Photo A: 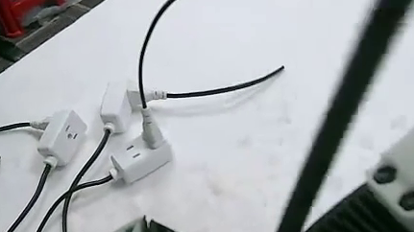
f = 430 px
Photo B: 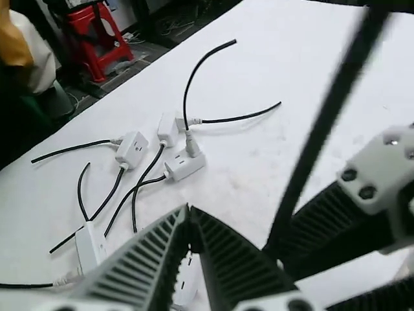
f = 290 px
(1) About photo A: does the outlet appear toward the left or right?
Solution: left
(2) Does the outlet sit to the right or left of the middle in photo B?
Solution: left
